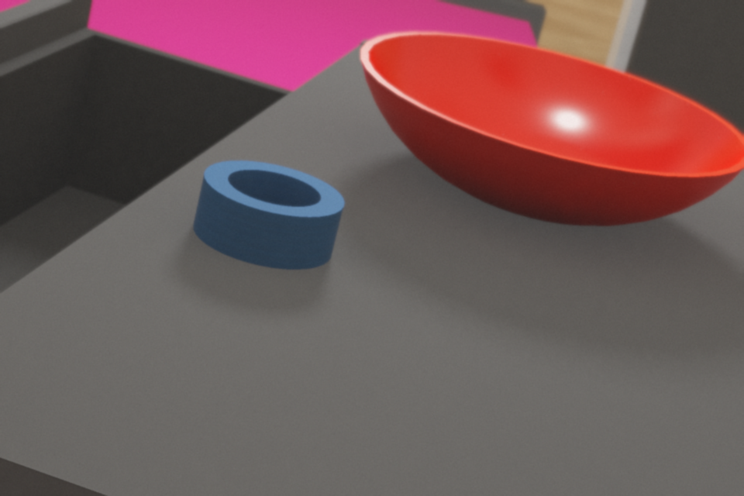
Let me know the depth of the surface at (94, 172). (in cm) 92.1
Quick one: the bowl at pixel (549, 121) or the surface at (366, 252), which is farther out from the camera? bowl at pixel (549, 121)
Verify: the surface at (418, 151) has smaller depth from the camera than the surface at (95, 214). yes
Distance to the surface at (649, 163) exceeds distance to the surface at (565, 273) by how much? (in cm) 10.7
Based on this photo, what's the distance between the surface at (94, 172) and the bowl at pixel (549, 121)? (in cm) 26.5
